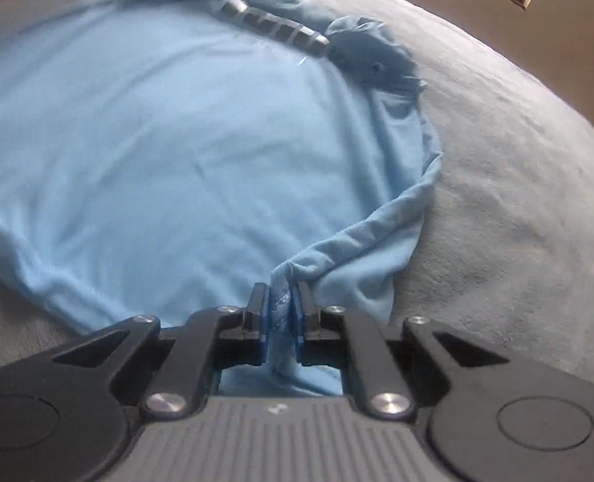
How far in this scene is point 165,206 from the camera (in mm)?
196

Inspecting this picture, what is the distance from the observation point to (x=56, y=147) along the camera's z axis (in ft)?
0.653

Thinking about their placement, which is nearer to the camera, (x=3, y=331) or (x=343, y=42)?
(x=3, y=331)

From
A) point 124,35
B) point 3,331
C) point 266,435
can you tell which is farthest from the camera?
point 124,35

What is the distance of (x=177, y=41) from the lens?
1.055ft

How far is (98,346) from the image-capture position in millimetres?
76

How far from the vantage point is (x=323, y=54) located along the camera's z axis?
0.375 metres

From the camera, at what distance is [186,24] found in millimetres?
348

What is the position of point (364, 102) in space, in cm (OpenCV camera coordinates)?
(6.5, -13.1, 34.0)

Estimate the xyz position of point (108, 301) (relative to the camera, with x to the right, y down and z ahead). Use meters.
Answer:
(-0.083, 0.028, 0.152)

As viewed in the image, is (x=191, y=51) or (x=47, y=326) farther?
(x=191, y=51)

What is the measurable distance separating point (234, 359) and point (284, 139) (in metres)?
0.198

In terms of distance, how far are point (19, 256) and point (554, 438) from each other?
0.200 metres

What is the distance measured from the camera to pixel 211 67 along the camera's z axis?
306 millimetres

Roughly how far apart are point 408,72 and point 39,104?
1.152ft

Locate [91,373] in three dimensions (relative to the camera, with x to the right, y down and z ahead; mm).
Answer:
(-39, 26, 62)

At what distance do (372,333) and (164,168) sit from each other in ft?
0.561

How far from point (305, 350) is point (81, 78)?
0.280m

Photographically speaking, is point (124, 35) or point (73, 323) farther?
point (124, 35)

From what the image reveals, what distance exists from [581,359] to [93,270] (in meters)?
0.330

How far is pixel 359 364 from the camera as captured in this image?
74 millimetres

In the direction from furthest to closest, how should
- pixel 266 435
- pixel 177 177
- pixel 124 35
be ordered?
pixel 124 35
pixel 177 177
pixel 266 435

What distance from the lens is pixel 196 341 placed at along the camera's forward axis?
3.30 inches
